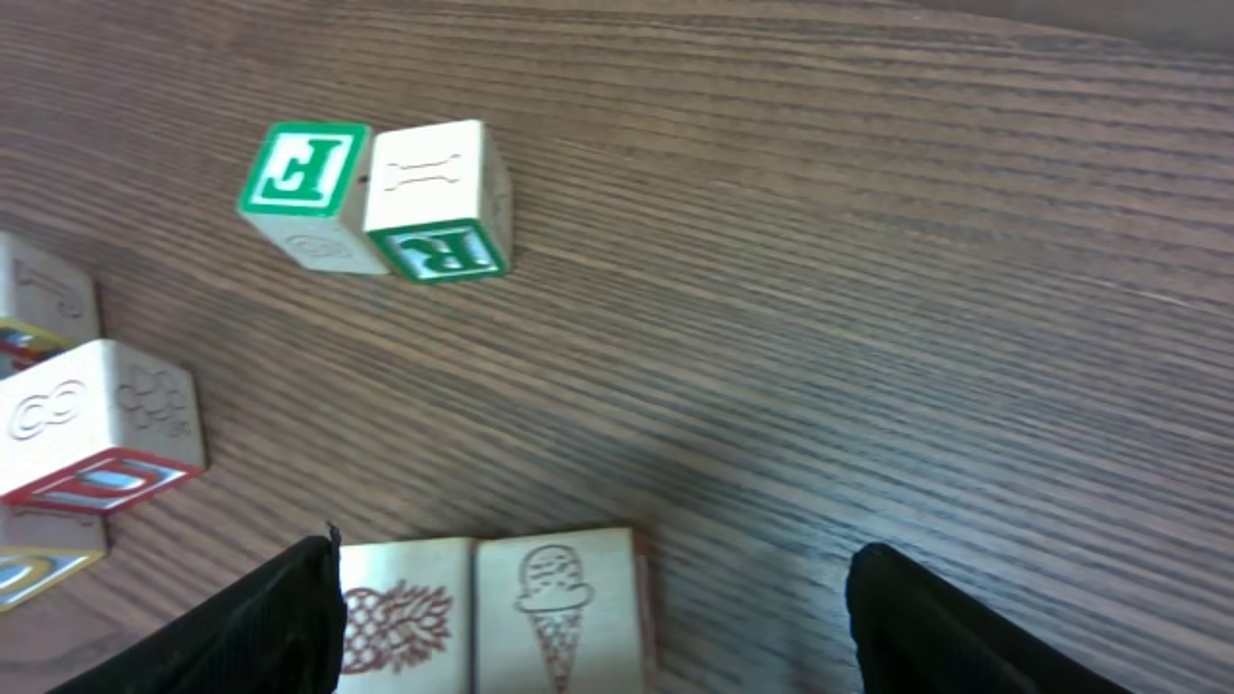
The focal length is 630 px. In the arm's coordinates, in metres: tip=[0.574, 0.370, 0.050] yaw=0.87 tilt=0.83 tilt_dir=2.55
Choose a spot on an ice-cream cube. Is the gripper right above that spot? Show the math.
Ice-cream cube: pixel (562, 600)
Going straight down, the gripper lands at: (624, 579)
Offset right in the picture ~ -0.012 m
Offset up in the picture ~ -0.003 m
Picture right, in the arm's axes = (cos(yaw), sin(yaw)) = (cos(0.87), sin(0.87)) = (0.645, 0.764)
Picture up, in the arm's axes = (-sin(yaw), cos(yaw)) = (-0.764, 0.645)
Move = offset right * picture right + offset up * picture up = -0.012 * (0.645, 0.764) + (-0.003) * (-0.764, 0.645) = (-0.005, -0.011) m
Goal = tip + move = (0.574, 0.370) + (-0.005, -0.011) = (0.569, 0.359) m
Distance to move = sqrt((-0.005)**2 + (-0.011)**2) = 0.012 m
Lined up (within 0.02 m)? 0.012 < 0.02, so yes
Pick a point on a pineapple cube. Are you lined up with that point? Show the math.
Pineapple cube: pixel (403, 621)
Going straight down, the gripper lands at: (624, 579)
Offset right in the picture ~ -0.042 m
Offset up in the picture ~ -0.008 m
Picture right, in the arm's axes = (cos(yaw), sin(yaw)) = (cos(0.87), sin(0.87)) = (0.645, 0.764)
Picture up, in the arm's axes = (-sin(yaw), cos(yaw)) = (-0.764, 0.645)
Move = offset right * picture right + offset up * picture up = -0.042 * (0.645, 0.764) + (-0.008) * (-0.764, 0.645) = (-0.021, -0.037) m
Goal = tip + move = (0.574, 0.370) + (-0.021, -0.037) = (0.553, 0.333) m
Distance to move = sqrt((-0.021)**2 + (-0.037)**2) = 0.043 m
Lined up (within 0.02 m)? 0.043 >= 0.02, so no
